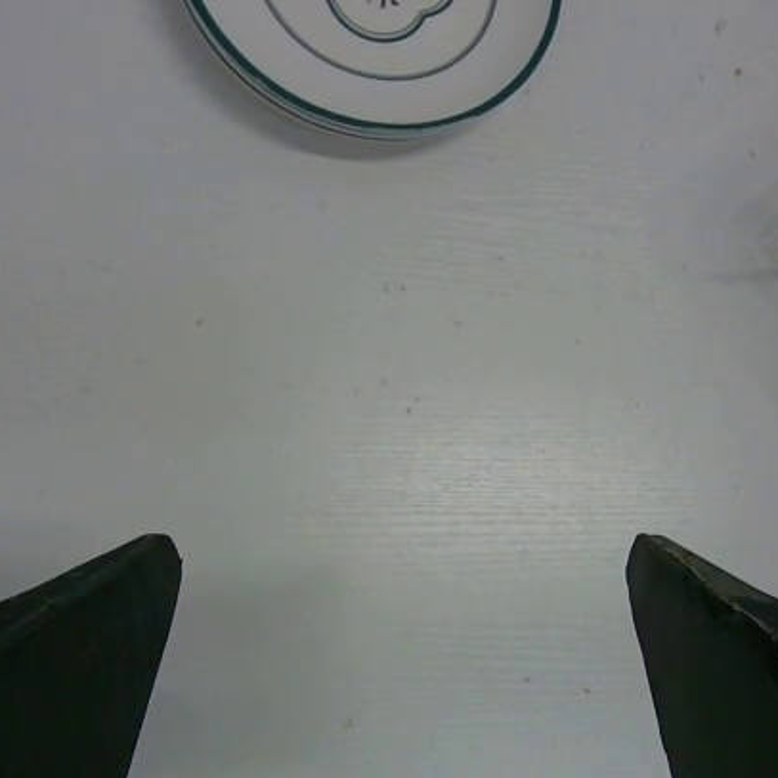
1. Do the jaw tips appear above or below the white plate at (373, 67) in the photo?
below
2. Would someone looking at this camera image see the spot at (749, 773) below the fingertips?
yes
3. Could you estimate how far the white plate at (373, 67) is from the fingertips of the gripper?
about 27.1 centimetres
